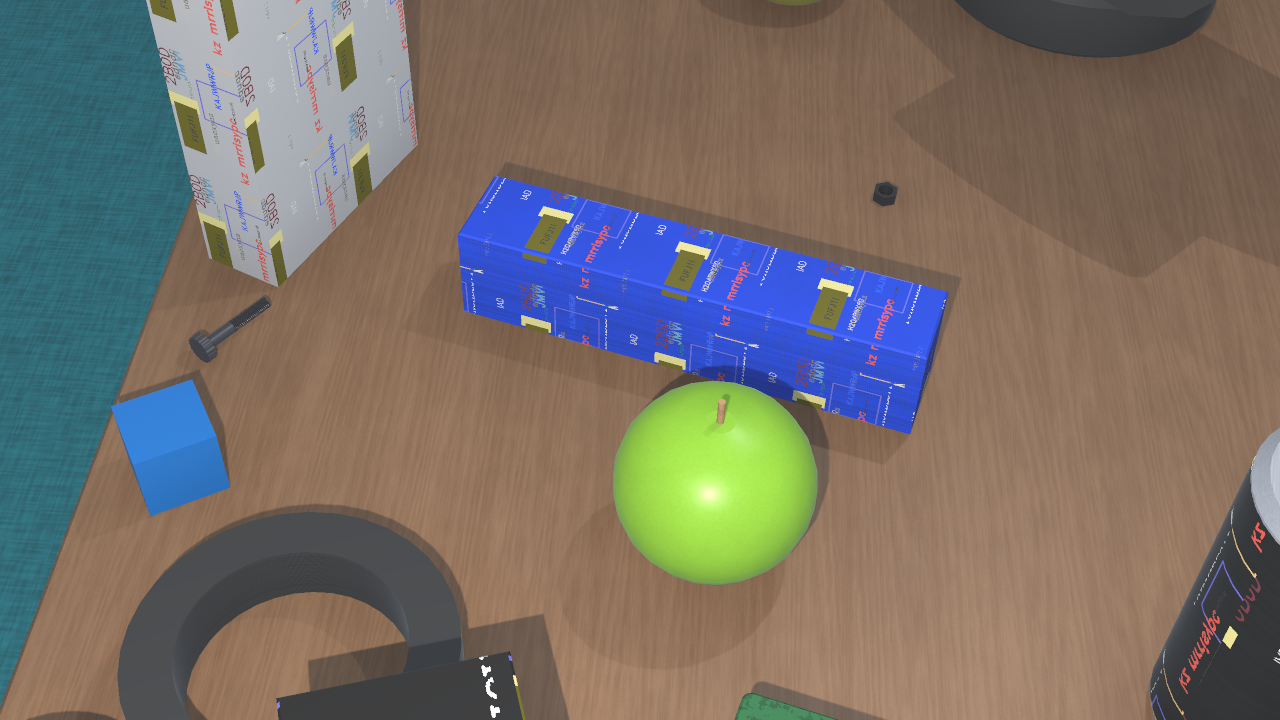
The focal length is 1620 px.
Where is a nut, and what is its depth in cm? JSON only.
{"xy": [885, 190], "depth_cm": 71.5}
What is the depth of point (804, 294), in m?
0.611
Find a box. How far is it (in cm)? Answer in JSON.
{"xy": [701, 302], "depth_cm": 61.0}
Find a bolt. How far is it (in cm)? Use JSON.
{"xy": [209, 342], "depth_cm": 63.4}
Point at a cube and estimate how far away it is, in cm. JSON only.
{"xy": [171, 447], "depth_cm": 57.3}
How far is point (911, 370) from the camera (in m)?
0.597
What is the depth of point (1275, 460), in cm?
46.1
